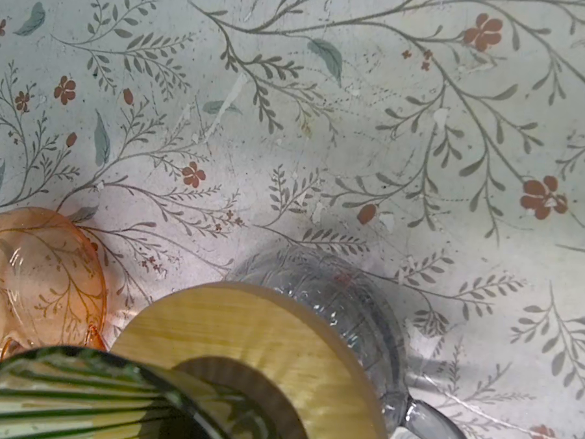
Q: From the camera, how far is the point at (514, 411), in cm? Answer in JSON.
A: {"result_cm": 20.3}
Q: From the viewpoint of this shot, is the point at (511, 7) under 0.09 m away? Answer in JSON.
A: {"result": false}
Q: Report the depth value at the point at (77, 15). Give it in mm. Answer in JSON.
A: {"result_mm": 277}
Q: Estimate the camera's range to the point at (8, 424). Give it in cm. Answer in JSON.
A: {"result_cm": 10.2}
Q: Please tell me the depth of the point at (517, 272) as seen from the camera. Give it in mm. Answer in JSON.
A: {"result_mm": 202}
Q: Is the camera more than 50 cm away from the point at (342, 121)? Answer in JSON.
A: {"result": false}
